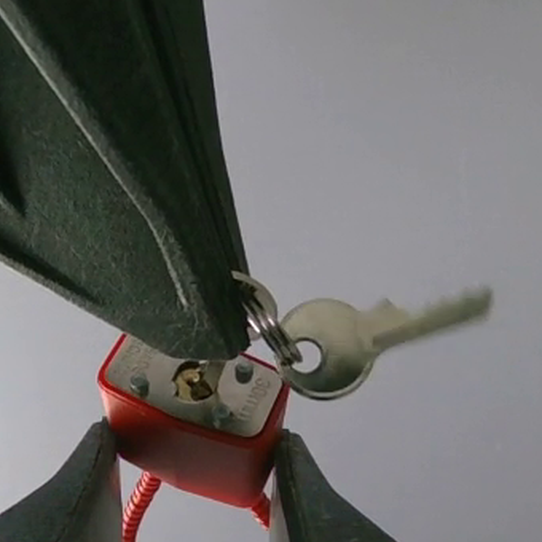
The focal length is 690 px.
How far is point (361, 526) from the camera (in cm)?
9.0
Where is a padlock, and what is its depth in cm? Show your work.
Location: (195, 428)
Edge pixels: (102, 394), (276, 439)
Size in the image = √((276 - 102)² + (439 - 394)²) = 180 px
Real size ≈ 3.2 cm
Depth = focal length · real size / size in the image = 690 · 3.2 / 180 = 12.3 cm
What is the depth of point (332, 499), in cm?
9.9
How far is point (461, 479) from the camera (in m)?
0.74
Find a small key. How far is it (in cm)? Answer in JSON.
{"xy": [349, 332], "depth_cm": 10.6}
